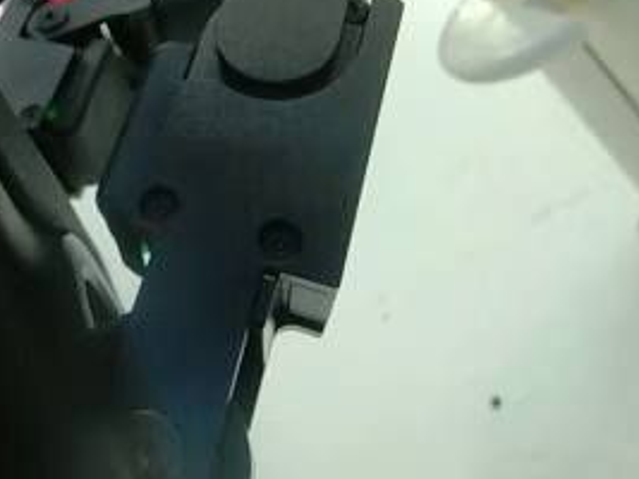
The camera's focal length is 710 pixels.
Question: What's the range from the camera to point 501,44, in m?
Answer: about 0.159 metres

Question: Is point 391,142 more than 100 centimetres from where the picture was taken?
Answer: no

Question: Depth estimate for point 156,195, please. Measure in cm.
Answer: about 7.9 centimetres

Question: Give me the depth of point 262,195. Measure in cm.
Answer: about 7.9 centimetres

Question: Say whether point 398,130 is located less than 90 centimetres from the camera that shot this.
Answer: yes

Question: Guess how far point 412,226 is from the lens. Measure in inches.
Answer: about 14.1 inches

